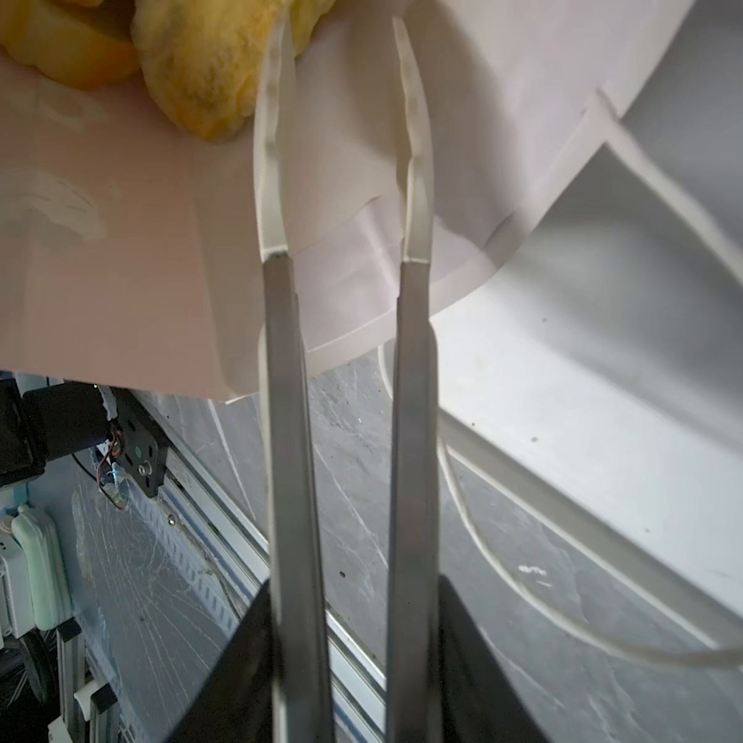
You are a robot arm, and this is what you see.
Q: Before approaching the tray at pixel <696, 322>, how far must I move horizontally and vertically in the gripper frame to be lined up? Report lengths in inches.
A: right: 4.2 in and up: 1.5 in
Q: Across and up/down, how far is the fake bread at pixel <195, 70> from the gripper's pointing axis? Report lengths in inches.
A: left: 2.1 in and up: 4.2 in
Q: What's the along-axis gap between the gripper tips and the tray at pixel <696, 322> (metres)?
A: 0.057 m
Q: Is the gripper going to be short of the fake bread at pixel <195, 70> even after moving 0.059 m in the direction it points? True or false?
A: true
